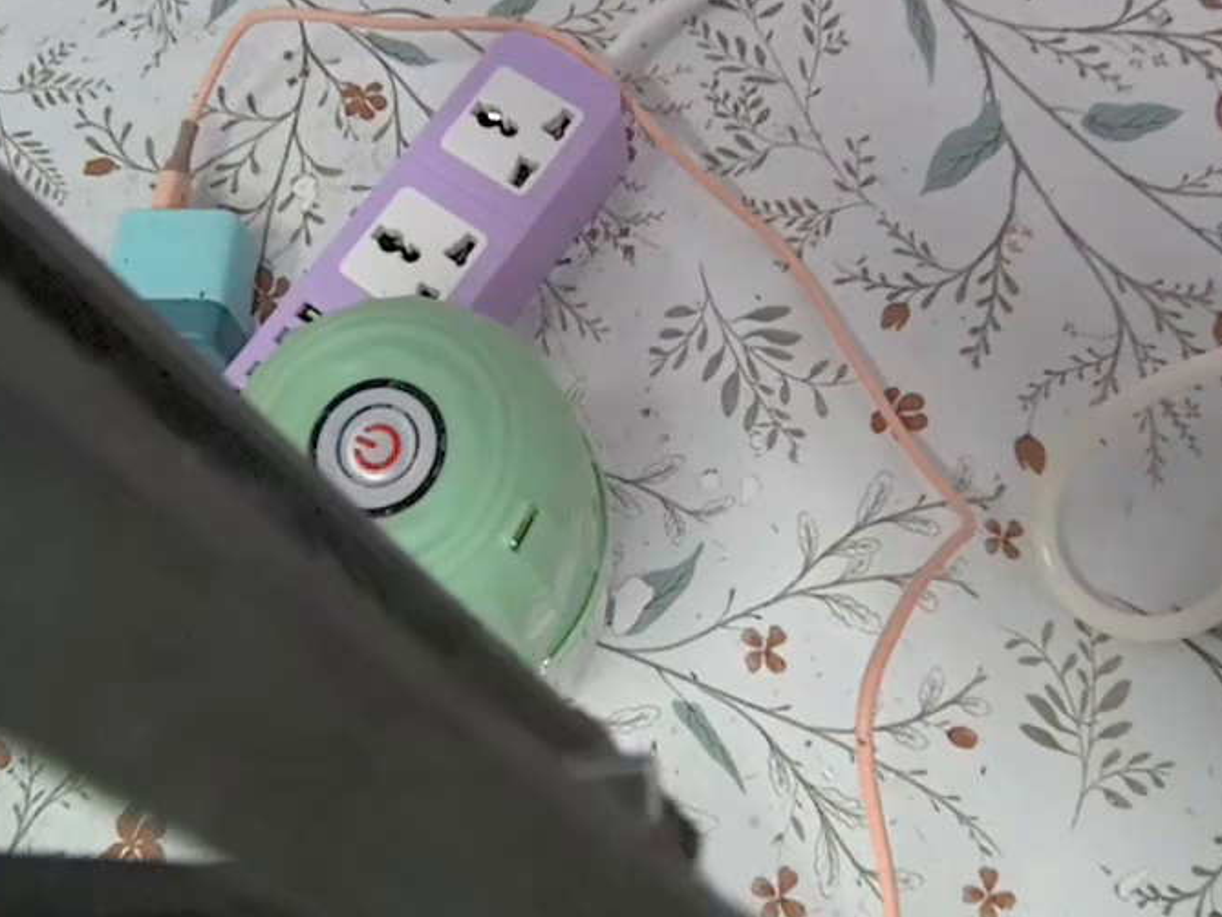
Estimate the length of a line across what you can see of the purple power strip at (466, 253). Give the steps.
Actual size ≈ 5.9 cm
Edge pixels: (377, 181), (531, 306)
Size in the image = √((531 - 377)² + (306 - 181)²) = 198 px
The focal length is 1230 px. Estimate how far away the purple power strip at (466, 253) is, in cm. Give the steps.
Depth = focal length × actual size / size in the image = 1230 × 5.9 / 198 = 36.7 cm
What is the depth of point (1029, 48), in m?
0.414
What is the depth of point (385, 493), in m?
0.255
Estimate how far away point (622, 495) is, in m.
0.371
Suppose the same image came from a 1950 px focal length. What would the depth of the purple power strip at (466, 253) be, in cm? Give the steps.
Depth = focal length × actual size / size in the image = 1950 × 5.9 / 198 = 58.1 cm
